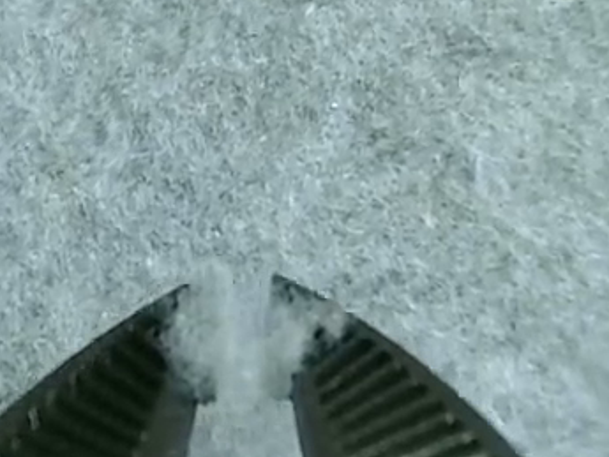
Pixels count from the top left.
Report the depth value at pixel (339, 69). In centimeters, please. A rough figure will do. Write numbers in words.
fourteen centimetres
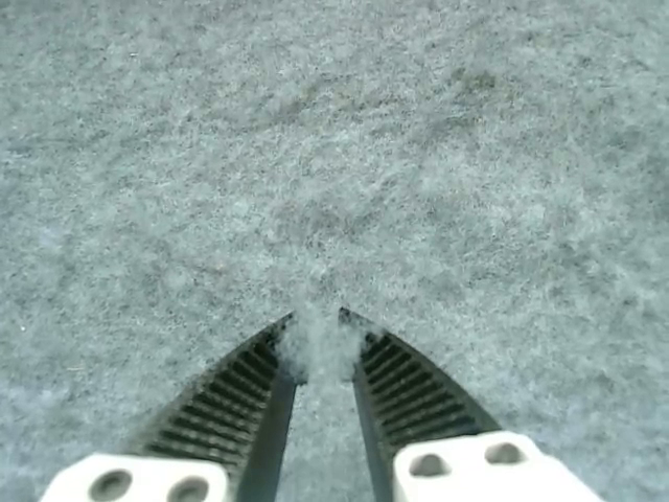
Report the depth value at pixel (300, 163). In centimeters, please. A rough figure will do. Write numbers in words.
eighteen centimetres
